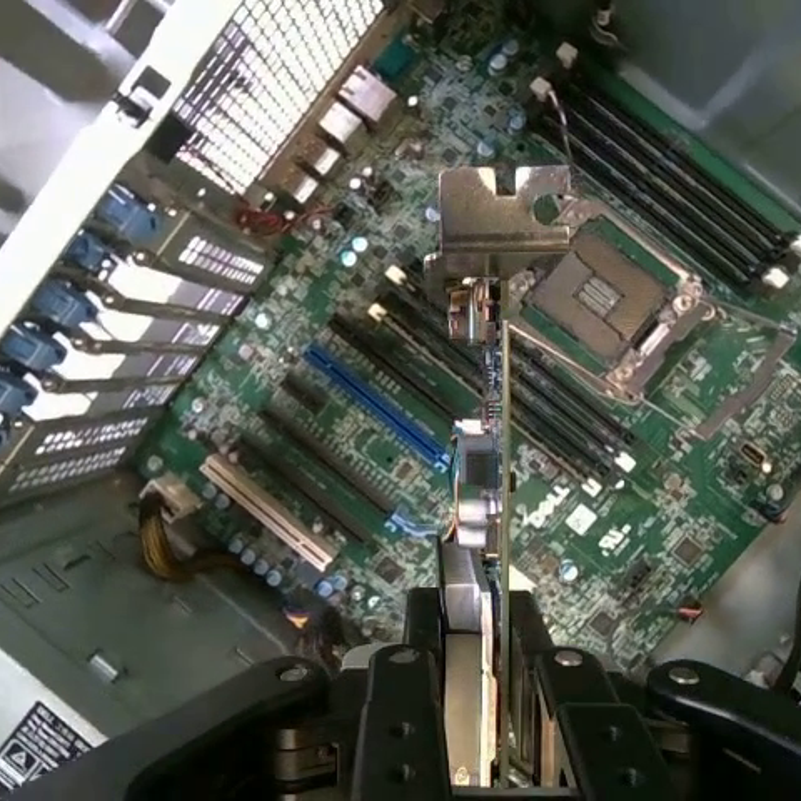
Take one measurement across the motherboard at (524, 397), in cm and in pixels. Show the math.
Actual size ~ 28.8 cm
Edges: (298, 221), (733, 561)
Apparent size = sqrt((733 - 298)**2 + (561 - 221)**2) = 552 px
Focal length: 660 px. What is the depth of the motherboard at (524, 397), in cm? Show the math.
Depth = focal length * actual size / apparent size = 660 * 28.8 / 552 = 34.4 cm
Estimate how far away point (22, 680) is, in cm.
22.1
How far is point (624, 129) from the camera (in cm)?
32.7
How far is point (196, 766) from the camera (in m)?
0.082
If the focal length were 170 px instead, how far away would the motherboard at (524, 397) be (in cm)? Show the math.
Depth = focal length * actual size / apparent size = 170 * 28.8 / 552 = 8.9 cm
